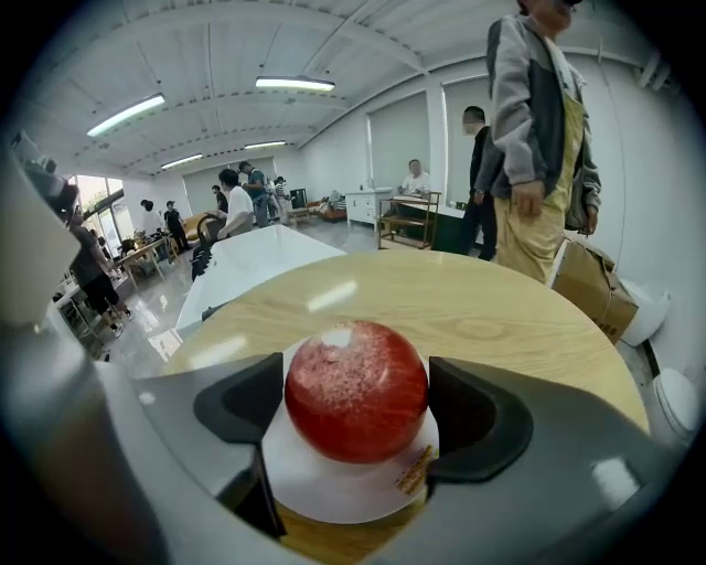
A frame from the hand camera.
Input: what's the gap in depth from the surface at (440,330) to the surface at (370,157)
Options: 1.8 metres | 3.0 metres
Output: 3.0 metres
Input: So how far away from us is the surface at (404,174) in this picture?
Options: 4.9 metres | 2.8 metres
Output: 2.8 metres
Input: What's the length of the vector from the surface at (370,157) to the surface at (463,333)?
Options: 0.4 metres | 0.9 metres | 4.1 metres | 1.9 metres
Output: 4.1 metres
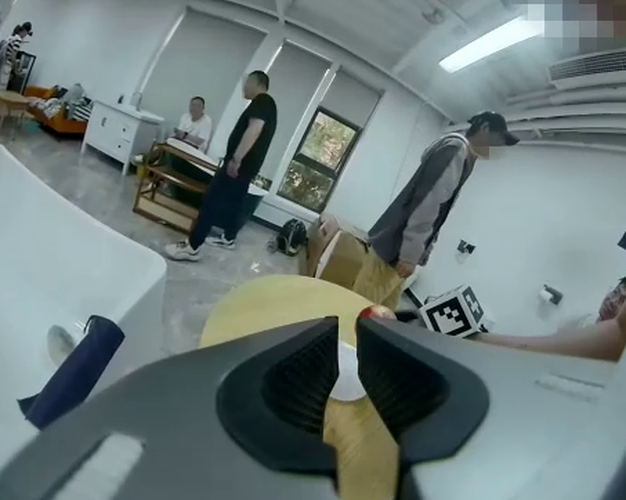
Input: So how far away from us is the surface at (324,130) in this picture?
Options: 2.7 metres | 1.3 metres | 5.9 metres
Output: 2.7 metres
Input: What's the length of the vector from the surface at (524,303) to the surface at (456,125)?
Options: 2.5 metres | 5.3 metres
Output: 2.5 metres
